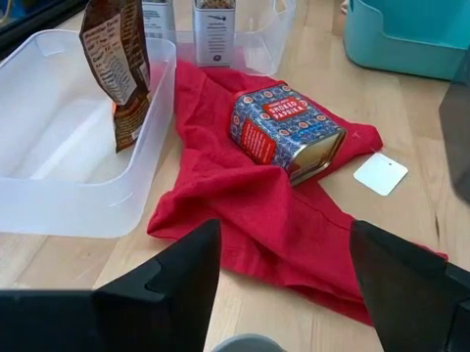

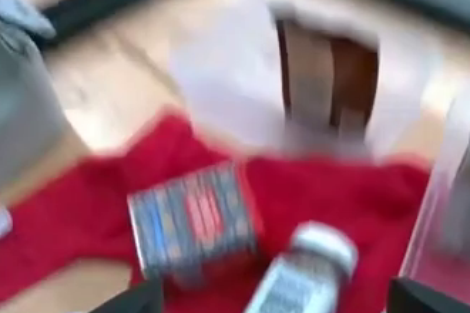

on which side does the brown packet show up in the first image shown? Left
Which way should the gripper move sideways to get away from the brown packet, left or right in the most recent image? Left
